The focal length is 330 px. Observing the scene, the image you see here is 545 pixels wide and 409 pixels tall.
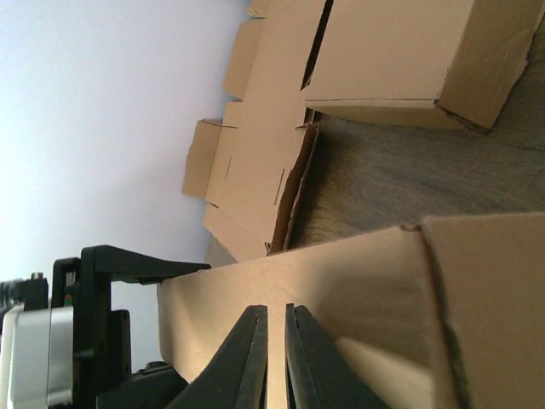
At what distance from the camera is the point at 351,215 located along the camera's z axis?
0.368 metres

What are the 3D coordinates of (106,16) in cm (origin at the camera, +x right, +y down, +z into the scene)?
(-32.6, -37.1, 64.9)

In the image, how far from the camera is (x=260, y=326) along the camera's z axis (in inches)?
3.15

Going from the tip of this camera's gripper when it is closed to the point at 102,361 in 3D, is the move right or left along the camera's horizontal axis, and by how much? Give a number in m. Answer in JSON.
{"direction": "left", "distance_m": 0.110}

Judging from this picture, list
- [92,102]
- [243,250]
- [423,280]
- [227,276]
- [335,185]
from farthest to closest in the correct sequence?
[92,102], [243,250], [335,185], [227,276], [423,280]

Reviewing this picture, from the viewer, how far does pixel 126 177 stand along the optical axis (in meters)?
0.744

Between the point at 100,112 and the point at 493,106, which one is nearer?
the point at 493,106

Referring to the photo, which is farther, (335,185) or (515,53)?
(335,185)

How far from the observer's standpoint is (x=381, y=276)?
75mm

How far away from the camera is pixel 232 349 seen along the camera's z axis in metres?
0.067

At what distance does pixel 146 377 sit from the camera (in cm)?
21.1

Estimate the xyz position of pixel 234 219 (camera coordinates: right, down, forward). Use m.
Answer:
(-0.071, 0.029, 0.655)

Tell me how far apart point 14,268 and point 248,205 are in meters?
0.530

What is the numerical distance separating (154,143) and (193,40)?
24.3cm

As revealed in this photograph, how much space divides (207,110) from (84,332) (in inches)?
25.51

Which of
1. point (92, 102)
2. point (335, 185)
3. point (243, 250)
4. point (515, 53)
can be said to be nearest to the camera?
point (515, 53)

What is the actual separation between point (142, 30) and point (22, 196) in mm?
421

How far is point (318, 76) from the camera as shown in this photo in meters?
0.362

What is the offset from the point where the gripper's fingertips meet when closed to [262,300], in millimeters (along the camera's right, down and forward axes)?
(-5, 1, 28)

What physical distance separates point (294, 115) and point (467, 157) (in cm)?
29.9

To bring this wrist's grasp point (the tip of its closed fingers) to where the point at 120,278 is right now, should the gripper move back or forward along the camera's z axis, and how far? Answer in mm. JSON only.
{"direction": "forward", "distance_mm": 136}

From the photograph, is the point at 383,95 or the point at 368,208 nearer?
the point at 383,95

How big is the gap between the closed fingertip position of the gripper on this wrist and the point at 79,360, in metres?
0.167

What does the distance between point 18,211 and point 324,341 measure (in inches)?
31.63

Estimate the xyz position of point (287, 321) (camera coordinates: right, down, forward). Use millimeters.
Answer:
(4, 29, 82)

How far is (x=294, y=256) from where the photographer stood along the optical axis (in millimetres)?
109

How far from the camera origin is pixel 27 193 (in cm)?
67.4
